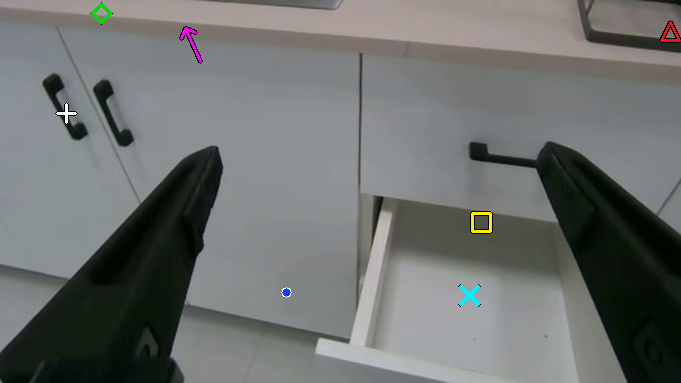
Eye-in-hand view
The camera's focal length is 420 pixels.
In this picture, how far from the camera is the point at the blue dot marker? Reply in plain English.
The z-distance from the camera to the point at the blue dot marker is 0.814 m.

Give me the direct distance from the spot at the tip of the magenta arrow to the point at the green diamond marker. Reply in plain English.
Measured in 3D, the distance from the spot at the tip of the magenta arrow to the point at the green diamond marker is 0.110 m.

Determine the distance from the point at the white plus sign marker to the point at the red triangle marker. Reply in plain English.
The straight-line distance between the point at the white plus sign marker and the point at the red triangle marker is 0.777 m.

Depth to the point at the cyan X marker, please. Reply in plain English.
In this image, the depth of the point at the cyan X marker is roughly 0.681 m.

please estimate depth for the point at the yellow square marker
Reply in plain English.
The depth at the point at the yellow square marker is 0.782 m.

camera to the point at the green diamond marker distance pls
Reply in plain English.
From where the picture was taken, the point at the green diamond marker is about 0.491 m away.

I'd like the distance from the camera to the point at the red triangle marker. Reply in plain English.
The camera's distance to the point at the red triangle marker comes out to 0.431 m.

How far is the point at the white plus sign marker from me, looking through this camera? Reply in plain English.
The distance from the camera to the point at the white plus sign marker is 0.626 m.

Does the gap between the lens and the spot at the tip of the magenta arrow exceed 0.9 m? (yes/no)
No.

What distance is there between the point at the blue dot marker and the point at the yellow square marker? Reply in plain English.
Measured point to point, the point at the blue dot marker and the point at the yellow square marker are 0.393 m apart.

